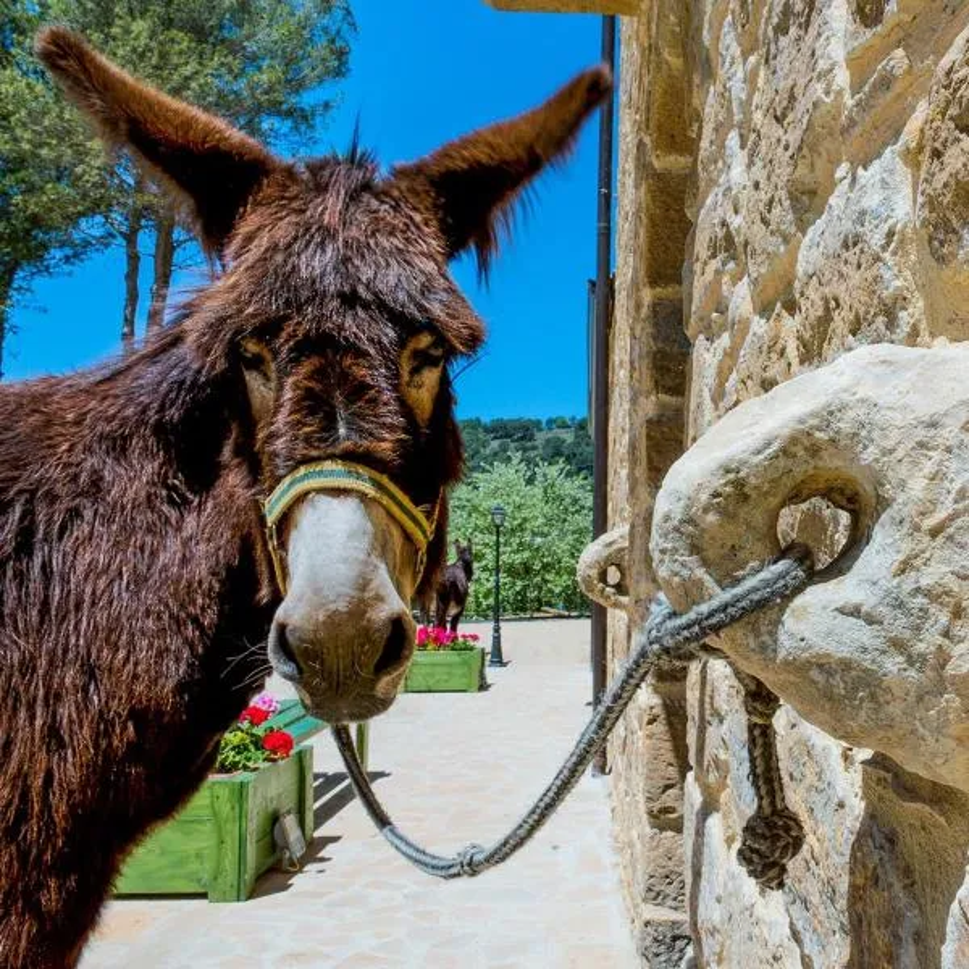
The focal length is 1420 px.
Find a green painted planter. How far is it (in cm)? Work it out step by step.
Pixel: (223, 834)
Opposite edges: (115, 893), (312, 772)
Span in the image = sqrt((312 - 115)^2 + (893 - 772)^2) = 231 px
Actual span ≈ 72.9 cm
Distance from the camera = focal length * actual span / span in the image = 1420 * 72.9 / 231 = 448.1 cm
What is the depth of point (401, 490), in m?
2.133
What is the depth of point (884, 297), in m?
1.518
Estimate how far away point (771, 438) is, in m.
1.357
